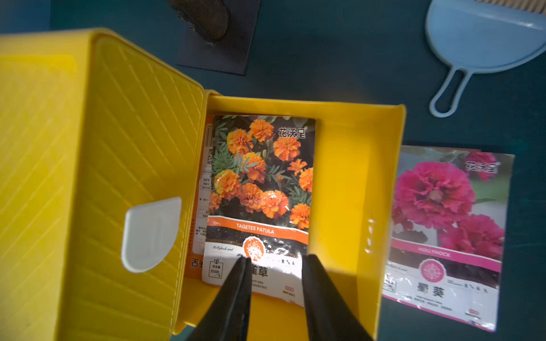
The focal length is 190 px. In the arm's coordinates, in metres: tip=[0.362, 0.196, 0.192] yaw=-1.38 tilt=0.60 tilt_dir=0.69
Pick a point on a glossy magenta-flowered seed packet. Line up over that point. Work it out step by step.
Glossy magenta-flowered seed packet: pixel (450, 203)
Going straight down, the gripper lands at: (308, 227)
Gap right in the image ≈ 0.149 m
Gap up in the image ≈ 0.017 m
Image right, in the arm's axes = (cos(yaw), sin(yaw)) = (cos(-1.38), sin(-1.38)) = (0.190, -0.982)
Image up, in the arm's axes = (-sin(yaw), cos(yaw)) = (0.982, 0.190)
Move = gap right × image right + gap up × image up = 0.149 × (0.190, -0.982) + 0.017 × (0.982, 0.190) = (0.045, -0.143) m
New position = tip + move = (0.362, 0.196) + (0.045, -0.143) = (0.407, 0.053) m
Distance to move = √(0.045² + (-0.143)²) = 0.150 m
Lined up already (within 0.02 m)? 0.150 ≥ 0.02, so no
